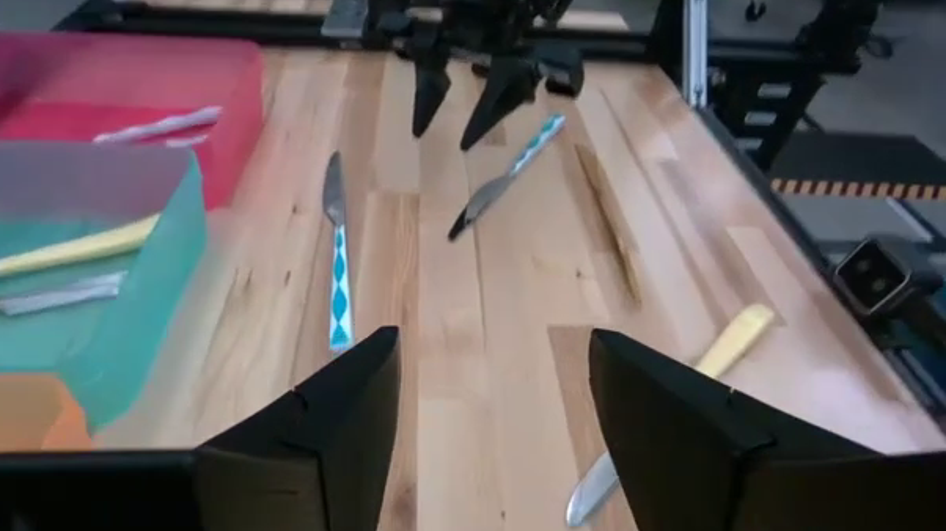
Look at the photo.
In the photo, is the blue-and-white diamond-patterned handle @ [340, 333] right or left of the silver blade @ [597, 484]? -> left
What horizontal direction, left or right, takes the silver blade @ [597, 484] to the silver knife @ [333, 198] in this picture? -> left
If the robot moves its gripper to the right, does the gripper move away from the pale yellow handle @ [123, 239]? (yes/no) -> yes
